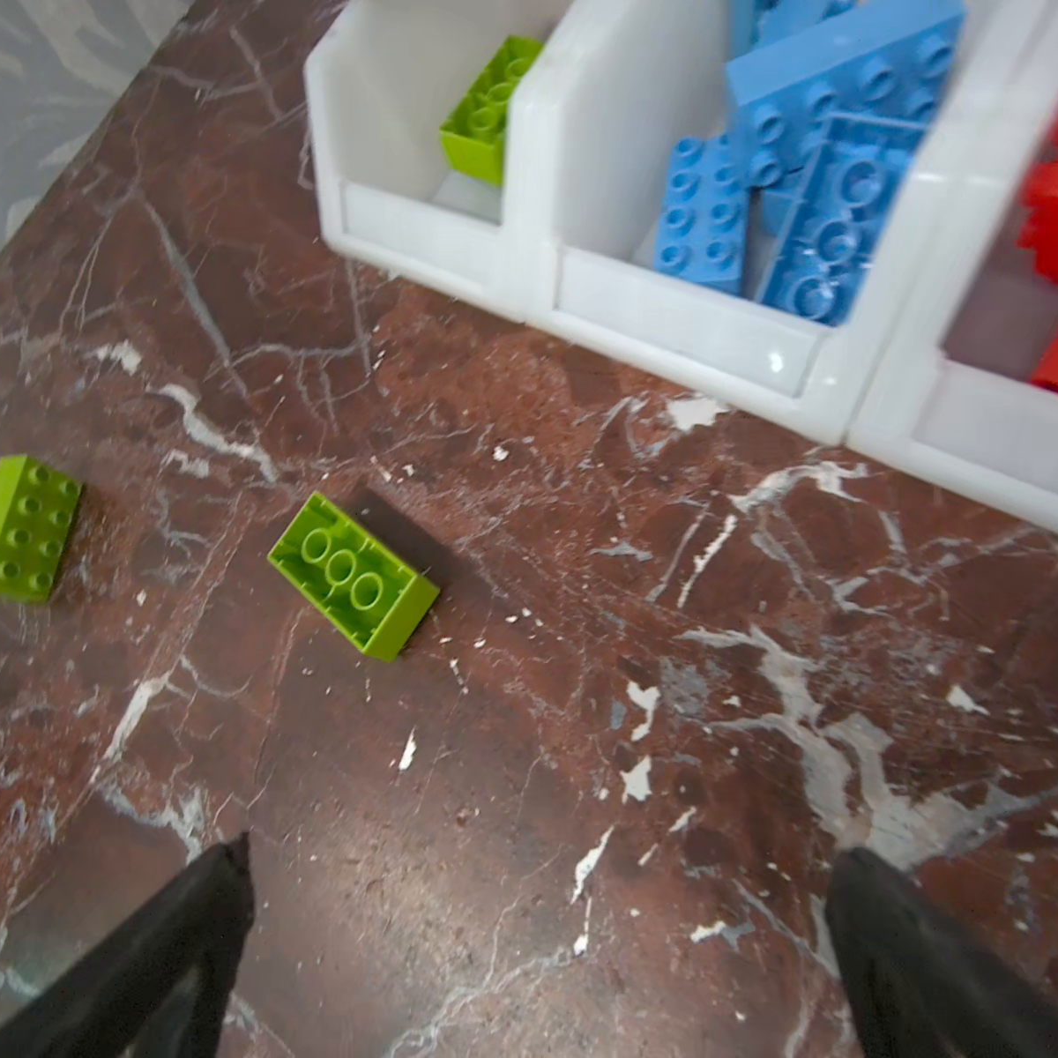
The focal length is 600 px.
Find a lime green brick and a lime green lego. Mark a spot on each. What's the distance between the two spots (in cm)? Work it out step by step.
Lime green brick: pixel (473, 134), depth ≈ 27.6 cm
Lime green lego: pixel (337, 563), depth ≈ 23.2 cm
Difference across the image ≈ 19.0 cm
Depth difference = 27.6 - 23.2 = 4.4 cm
Straight-line distance = √(difference across the image² + depth difference²) = √(19.0² + 4.4²) = 19.5 cm
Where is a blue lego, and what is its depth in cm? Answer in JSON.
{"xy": [872, 60], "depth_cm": 17.8}
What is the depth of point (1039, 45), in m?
0.135
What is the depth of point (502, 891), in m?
0.191
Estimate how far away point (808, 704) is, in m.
0.179
